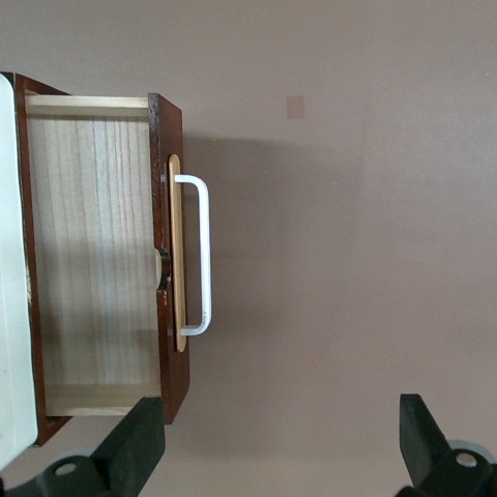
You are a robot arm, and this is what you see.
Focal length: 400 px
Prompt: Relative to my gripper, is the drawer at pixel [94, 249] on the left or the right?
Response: Left.

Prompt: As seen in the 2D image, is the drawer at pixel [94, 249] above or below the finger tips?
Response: Above.

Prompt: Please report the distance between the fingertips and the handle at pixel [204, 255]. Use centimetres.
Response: ~28.1 centimetres.

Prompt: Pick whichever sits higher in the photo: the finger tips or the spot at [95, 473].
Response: The finger tips.

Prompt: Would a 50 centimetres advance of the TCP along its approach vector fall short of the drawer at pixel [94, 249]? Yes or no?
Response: No.

